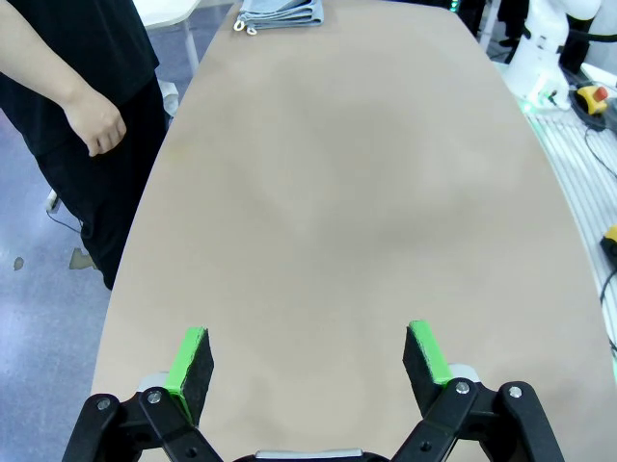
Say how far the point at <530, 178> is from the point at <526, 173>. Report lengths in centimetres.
1.0 centimetres
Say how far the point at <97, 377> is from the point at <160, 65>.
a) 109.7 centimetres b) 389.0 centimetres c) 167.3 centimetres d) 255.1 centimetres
d) 255.1 centimetres
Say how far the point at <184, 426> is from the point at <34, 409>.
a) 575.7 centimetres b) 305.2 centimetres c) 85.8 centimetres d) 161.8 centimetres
d) 161.8 centimetres
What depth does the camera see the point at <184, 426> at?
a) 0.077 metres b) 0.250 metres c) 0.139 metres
a) 0.077 metres
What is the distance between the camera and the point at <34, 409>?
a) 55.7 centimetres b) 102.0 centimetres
b) 102.0 centimetres
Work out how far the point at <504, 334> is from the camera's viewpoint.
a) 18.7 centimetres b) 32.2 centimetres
b) 32.2 centimetres
